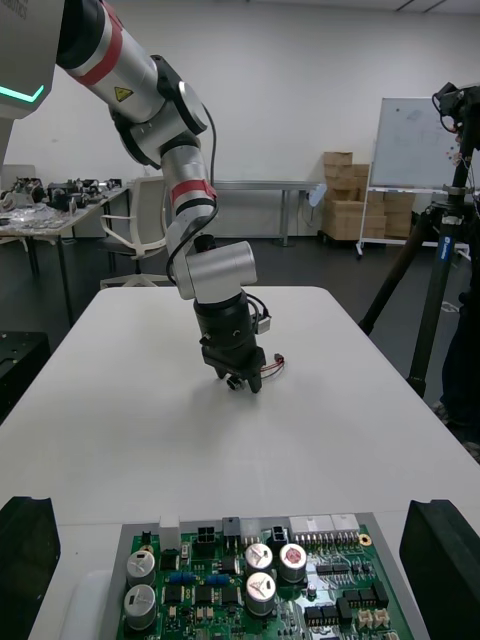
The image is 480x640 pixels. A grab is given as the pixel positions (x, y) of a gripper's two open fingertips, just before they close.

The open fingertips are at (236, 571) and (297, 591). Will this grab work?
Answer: No

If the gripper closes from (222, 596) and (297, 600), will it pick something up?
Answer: Yes

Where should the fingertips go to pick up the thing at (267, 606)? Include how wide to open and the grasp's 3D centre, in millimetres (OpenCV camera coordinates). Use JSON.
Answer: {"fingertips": [[212, 599], [307, 598]], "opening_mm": 59, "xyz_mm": [16, 172, 240]}

